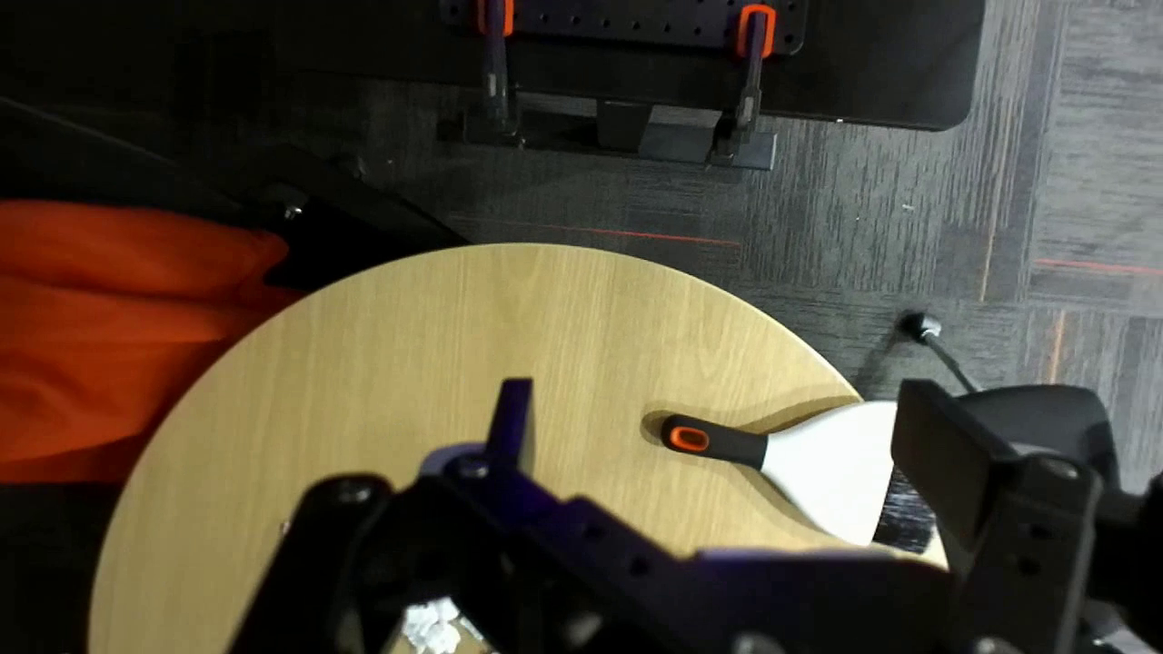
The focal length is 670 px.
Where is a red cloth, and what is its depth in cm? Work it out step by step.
Position in the image: (134, 293)
Opposite edges: (149, 209), (149, 435)
Apparent size = 435 - 209 = 226 px
Real size ~ 23.1 cm
Distance from the camera = focal length * real size / apparent size = 670 * 23.1 / 226 = 68.5 cm
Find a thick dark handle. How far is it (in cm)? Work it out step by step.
Position in the image: (696, 437)
Opposite edges: (662, 428), (764, 454)
Apparent size = sqrt((764 - 662)**2 + (454 - 428)**2) = 105 px
Real size ~ 10.3 cm
Distance from the camera = focal length * real size / apparent size = 670 * 10.3 / 105 = 65.7 cm
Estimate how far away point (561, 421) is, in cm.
68.3
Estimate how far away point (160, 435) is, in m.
0.678
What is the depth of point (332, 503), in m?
0.103
